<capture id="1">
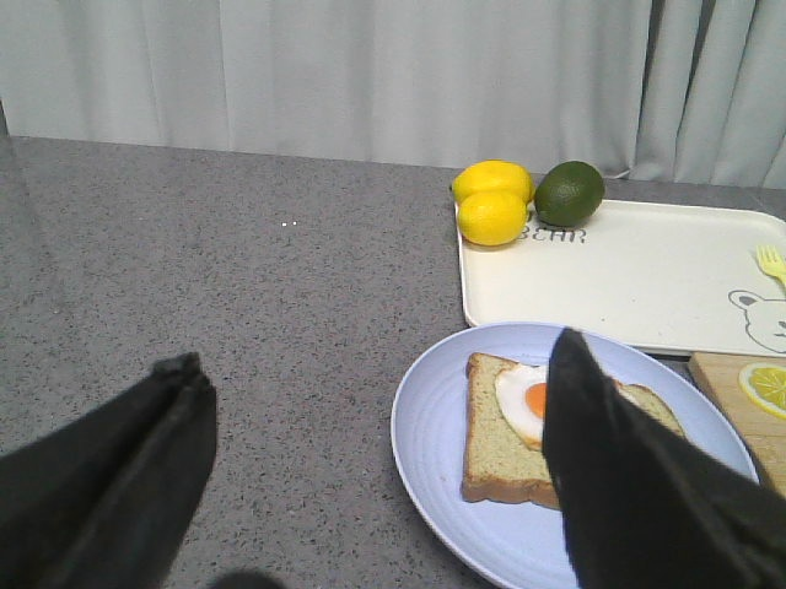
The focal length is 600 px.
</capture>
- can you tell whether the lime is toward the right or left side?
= right
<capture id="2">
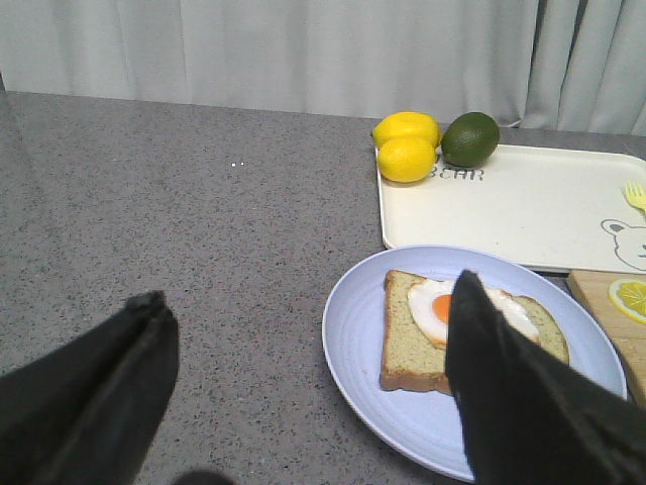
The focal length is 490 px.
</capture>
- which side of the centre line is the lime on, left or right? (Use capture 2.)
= right
